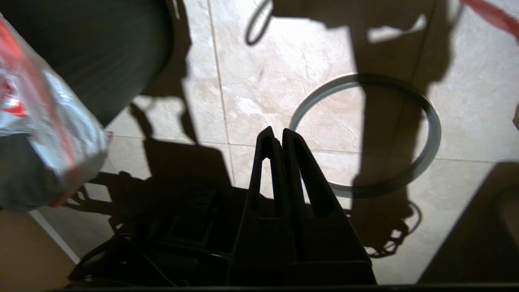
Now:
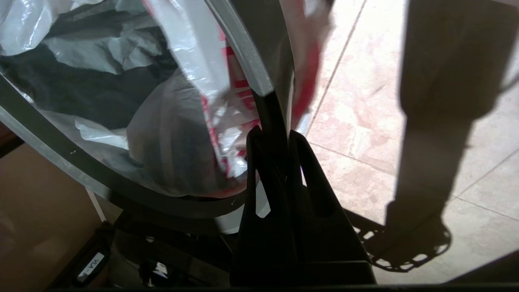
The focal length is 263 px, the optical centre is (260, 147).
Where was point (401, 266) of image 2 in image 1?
[386, 248]
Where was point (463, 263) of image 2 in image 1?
[439, 224]
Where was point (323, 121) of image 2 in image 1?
[234, 119]
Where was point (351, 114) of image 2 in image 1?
[253, 104]
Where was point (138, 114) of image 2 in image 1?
out of view
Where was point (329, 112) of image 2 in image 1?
[234, 109]
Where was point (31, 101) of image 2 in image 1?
out of view
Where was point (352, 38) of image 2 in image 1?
[215, 34]
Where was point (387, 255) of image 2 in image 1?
[367, 240]
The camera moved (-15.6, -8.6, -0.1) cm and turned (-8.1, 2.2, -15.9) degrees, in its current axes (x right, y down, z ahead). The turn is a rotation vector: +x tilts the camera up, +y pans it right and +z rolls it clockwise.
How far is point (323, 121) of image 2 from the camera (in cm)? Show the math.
In image 1: (234, 119)
Lens distortion: small
With the camera's turn undone = (234, 119) rotated by (8.1, -2.2, 15.9) degrees = (237, 73)
Shift in x = 237 − 323 = -86 px
Pixels from centre = 237 − 260 = -23 px
Depth = (focal length × move right − pixels from centre × move ahead) / shift = (263 × (-15.6) − (-23) × (-0.1)) / (-86) = (-4102.8 − 2.3) / (-86) = -4105.1 / (-86) = 47.7 cm
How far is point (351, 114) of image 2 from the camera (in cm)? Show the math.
In image 1: (253, 104)
Lens distortion: small
With the camera's turn undone = (253, 104) rotated by (8.1, -2.2, 15.9) degrees = (260, 63)
Shift in x = 260 − 351 = -91 px
Pixels from centre = 260 − 260 = 0 px
Depth = (focal length × move right − pixels from centre × move ahead) / shift = (263 × (-15.6) − 0 × (-0.1)) / (-91) = (-4102.8 − 0) / (-91) = -4102.8 / (-91) = 45.1 cm
